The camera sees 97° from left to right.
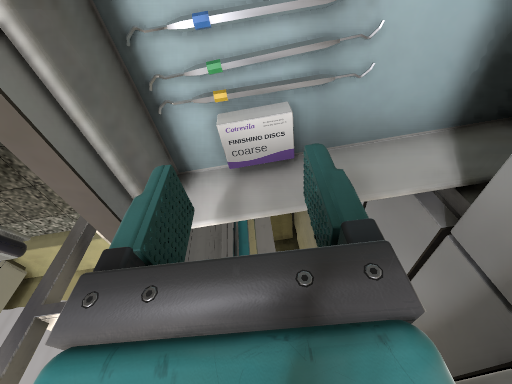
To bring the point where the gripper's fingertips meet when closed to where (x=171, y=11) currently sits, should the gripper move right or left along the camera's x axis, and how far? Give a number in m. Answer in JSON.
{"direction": "left", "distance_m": 0.045}

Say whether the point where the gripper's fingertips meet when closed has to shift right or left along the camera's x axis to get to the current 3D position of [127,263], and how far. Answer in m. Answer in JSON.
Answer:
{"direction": "left", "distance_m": 0.038}

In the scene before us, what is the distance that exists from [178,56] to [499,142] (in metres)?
0.275

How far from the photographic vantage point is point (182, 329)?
56 millimetres

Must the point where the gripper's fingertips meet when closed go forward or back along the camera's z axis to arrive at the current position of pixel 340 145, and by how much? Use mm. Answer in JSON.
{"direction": "forward", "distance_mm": 91}

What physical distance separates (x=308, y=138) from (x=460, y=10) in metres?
0.129

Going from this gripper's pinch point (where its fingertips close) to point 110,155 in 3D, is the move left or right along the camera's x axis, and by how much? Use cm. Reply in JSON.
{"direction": "left", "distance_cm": 7.9}

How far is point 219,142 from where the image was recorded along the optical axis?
20.9 cm

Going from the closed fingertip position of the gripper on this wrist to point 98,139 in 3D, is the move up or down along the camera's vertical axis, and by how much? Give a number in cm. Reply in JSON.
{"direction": "up", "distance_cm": 2.3}

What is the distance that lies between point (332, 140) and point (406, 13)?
100 millimetres

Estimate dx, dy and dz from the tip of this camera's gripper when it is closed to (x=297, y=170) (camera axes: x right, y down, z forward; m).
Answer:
(0.046, -0.014, 0.080)

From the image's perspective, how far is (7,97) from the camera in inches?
3.55

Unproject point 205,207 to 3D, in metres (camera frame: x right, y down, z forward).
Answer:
(-0.043, 0.013, 0.194)

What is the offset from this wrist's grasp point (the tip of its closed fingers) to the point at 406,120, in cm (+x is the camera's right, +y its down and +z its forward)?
(14.6, -5.9, 7.8)

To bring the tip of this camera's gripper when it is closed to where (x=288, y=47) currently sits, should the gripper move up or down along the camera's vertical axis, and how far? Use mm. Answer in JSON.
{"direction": "up", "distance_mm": 92}

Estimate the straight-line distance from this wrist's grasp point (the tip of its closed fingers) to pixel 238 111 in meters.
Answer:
0.082

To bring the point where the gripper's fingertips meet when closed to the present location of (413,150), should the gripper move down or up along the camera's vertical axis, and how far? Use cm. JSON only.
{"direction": "up", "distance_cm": 3.1}

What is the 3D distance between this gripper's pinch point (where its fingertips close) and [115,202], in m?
0.084

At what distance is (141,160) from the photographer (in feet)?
0.546

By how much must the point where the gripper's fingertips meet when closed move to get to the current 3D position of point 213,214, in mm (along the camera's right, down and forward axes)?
(-28, 25, 56)
